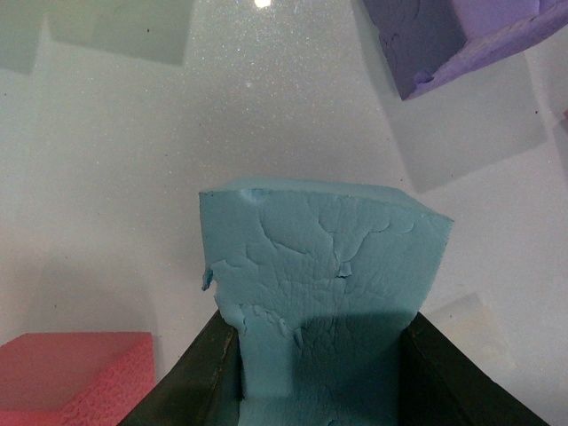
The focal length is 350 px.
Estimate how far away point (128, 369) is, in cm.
13.1
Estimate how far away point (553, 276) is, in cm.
14.3
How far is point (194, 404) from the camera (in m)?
0.060
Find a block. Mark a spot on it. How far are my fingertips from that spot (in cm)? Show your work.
Where the fingertips would meet: pixel (312, 296), depth ≈ 10.0 cm
Block: pixel (319, 266), depth ≈ 7.5 cm
Ahead = object depth − fingertip depth = 7.5 − 10.0 = -2.5 cm
Right of the fingertips ≈ 0.0 cm
Down from the fingertips ≈ -1.2 cm
Total distance = √(ahead² + right² + down²) = √((-2.5)² + 0.0² + (-1.2)²) = 2.8 cm
